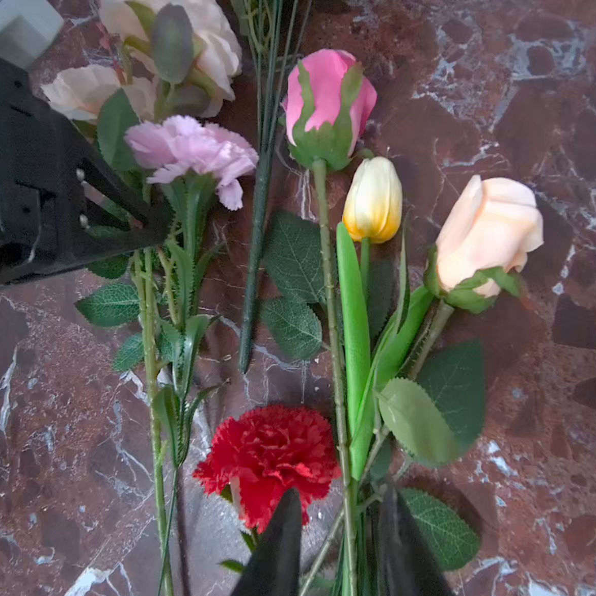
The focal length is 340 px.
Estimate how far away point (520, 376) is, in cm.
18.9
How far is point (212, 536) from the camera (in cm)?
20.3
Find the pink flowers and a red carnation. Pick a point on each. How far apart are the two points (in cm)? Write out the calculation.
Pink flowers: at (195, 149), depth: about 17.7 cm
Red carnation: at (267, 461), depth: about 15.7 cm
Offset in the image plane: about 14.7 cm
Depth offset = 17.7 - 15.7 = 2.0 cm
Distance = sqrt(offset in the image plane^2 + depth offset^2) = sqrt(14.7^2 + 2.0^2) = 14.8 cm
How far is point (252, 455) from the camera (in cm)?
15.8
